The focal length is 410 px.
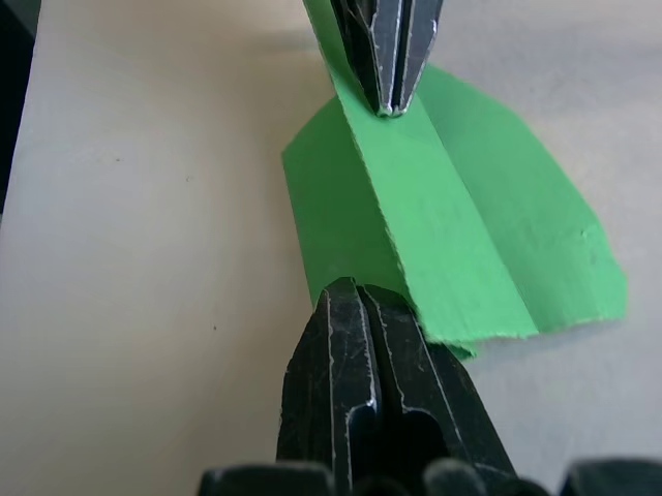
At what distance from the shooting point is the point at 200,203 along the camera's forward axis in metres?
0.120

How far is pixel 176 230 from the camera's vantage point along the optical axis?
0.115m

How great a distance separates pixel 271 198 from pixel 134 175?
43mm

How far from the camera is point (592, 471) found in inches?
1.70

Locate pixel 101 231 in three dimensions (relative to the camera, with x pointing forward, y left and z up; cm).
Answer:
(11.5, 6.5, 0.4)

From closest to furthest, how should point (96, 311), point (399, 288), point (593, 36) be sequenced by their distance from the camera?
1. point (399, 288)
2. point (96, 311)
3. point (593, 36)

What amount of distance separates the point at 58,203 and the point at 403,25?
0.355ft

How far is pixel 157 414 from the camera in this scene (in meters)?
0.091

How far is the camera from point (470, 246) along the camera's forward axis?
3.46 inches

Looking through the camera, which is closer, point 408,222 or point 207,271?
point 408,222

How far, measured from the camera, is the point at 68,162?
125mm

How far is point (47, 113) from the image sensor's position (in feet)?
0.438

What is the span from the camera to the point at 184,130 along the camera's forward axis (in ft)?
0.432

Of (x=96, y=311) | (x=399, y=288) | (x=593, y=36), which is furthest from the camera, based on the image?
(x=593, y=36)

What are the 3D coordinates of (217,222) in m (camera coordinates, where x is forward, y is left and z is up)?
(0.117, 0.033, 0.007)

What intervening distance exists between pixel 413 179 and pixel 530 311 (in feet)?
0.146

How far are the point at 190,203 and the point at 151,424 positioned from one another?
2.37 inches

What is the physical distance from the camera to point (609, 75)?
0.143 metres

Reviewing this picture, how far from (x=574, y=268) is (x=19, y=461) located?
0.137 metres

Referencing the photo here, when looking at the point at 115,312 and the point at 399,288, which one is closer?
the point at 399,288

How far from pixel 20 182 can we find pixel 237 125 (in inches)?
2.66

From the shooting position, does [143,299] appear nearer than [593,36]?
Yes

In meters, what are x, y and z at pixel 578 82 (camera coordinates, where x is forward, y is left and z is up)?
(0.142, -0.088, 0.058)
